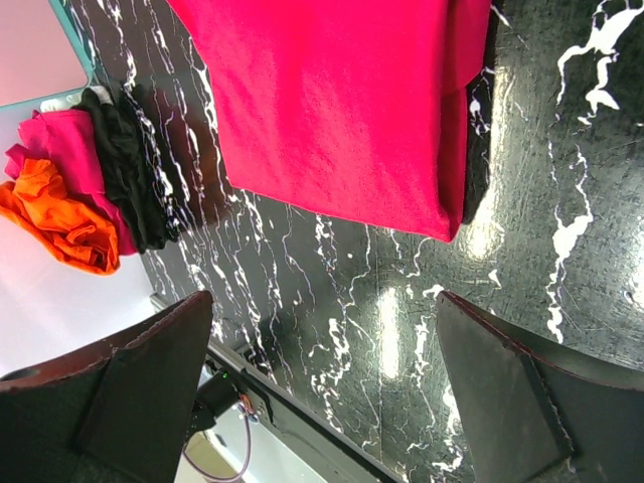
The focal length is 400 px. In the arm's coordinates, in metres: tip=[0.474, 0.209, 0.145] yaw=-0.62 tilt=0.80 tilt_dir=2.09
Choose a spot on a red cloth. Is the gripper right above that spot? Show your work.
Red cloth: at (340, 105)
Where the gripper would land: (476, 189)
Gap right in the picture ≈ -0.072 m
Gap up in the picture ≈ 0.043 m
Picture right, in the arm's axes = (cos(yaw), sin(yaw)) = (cos(-0.62), sin(-0.62)) = (0.814, -0.581)
Picture up, in the arm's axes = (-sin(yaw), cos(yaw)) = (0.581, 0.814)
Move = gap right × picture right + gap up × picture up = -0.072 × (0.814, -0.581) + 0.043 × (0.581, 0.814) = (-0.034, 0.077) m
Target = tip + move = (0.474, 0.209) + (-0.034, 0.077) = (0.440, 0.286) m
Distance to move = √((-0.034)² + 0.077²) = 0.084 m
Lined up (within 0.02 m)? 0.084 ≥ 0.02, so no
